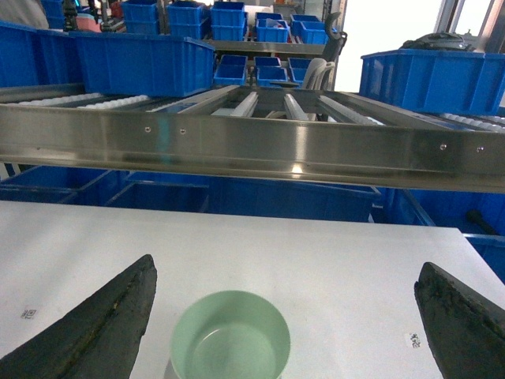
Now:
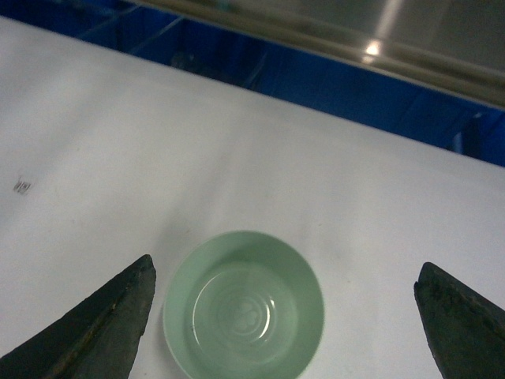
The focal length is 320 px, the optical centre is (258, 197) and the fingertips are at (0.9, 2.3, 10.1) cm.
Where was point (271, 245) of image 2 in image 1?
[242, 301]
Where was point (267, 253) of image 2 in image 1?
[240, 309]
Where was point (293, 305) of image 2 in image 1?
[268, 344]
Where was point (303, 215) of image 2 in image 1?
[262, 283]
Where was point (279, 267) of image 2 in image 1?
[251, 318]
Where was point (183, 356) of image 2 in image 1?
out of view
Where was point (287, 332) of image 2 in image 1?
[267, 365]
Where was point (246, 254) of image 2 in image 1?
[224, 316]
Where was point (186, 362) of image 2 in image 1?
out of view
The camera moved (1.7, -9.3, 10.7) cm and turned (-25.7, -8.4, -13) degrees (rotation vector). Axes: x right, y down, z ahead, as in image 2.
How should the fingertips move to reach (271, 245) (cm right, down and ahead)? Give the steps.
Match in image 1: (242, 301)
Lens distortion: small
Without the rotation = (242, 301) rotated by (25.7, 8.4, 13) degrees = (283, 154)
Shift in y = 154 - 245 = -91 px
Pixels from centre = 154 - 197 = -43 px
Depth = (focal length * move down - pixels from centre * move ahead) / shift = (320 * (-9.3) - (-43) * 10.7) / (-91) = (-2976 - (-460.1)) / (-91) = -2515.9 / (-91) = 27.6 cm
Right of the camera = (x - centre x) * depth / focal length = (271 - 258) * 27.6 / 320 = 1.1 cm
Down from the camera = (y - centre y) * depth / focal length = (245 - 197) * 27.6 / 320 = 4.1 cm
Offset = (right, down, depth) - fingertips = (1.1, 4.1, 27.6) - (0.9, 2.3, 10.1) = (0.2, 1.8, 17.5) cm
If I closed now, would that point be between the fingertips? no
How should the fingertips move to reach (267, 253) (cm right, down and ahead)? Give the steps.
Match in image 1: (240, 309)
Lens distortion: small
Without the rotation = (240, 309) rotated by (25.7, 8.4, 13) degrees = (280, 161)
Shift in y = 161 - 253 = -92 px
Pixels from centre = 161 - 197 = -36 px
Depth = (focal length * move down - pixels from centre * move ahead) / shift = (320 * (-9.3) - (-36) * 10.7) / (-92) = (-2976 - (-385.2)) / (-92) = -2590.8 / (-92) = 28.2 cm
Right of the camera = (x - centre x) * depth / focal length = (267 - 258) * 28.2 / 320 = 0.8 cm
Down from the camera = (y - centre y) * depth / focal length = (253 - 197) * 28.2 / 320 = 4.9 cm
Offset = (right, down, depth) - fingertips = (0.8, 4.9, 28.2) - (0.9, 2.3, 10.1) = (-0.1, 2.6, 18.1) cm
If I closed now, would that point be between the fingertips? no
